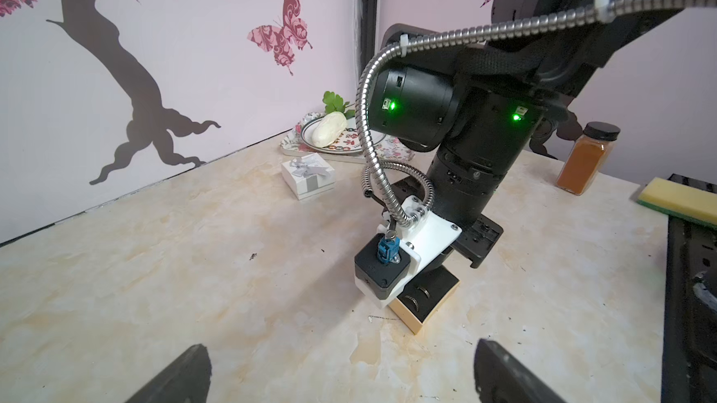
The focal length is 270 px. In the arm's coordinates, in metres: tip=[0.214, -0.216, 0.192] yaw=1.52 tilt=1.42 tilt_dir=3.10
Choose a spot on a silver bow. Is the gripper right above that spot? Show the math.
Silver bow: pixel (307, 170)
Spot straight below the gripper: below the image
Error right in the image ≈ -0.060 m
Error up in the image ≈ 0.372 m
Image right, in the arm's axes = (cos(yaw), sin(yaw)) = (cos(1.52), sin(1.52)) = (0.051, 0.999)
Image up, in the arm's axes = (-sin(yaw), cos(yaw)) = (-0.999, 0.051)
Move = error right × image right + error up × image up = -0.060 × (0.051, 0.999) + 0.372 × (-0.999, 0.051) = (-0.375, -0.041) m
Target = tip + move = (0.214, -0.216) + (-0.375, -0.041) = (-0.161, -0.257) m
Distance to move = √((-0.375)² + (-0.041)²) = 0.377 m
Lined up (within 0.02 m)? 0.377 ≥ 0.02, so no
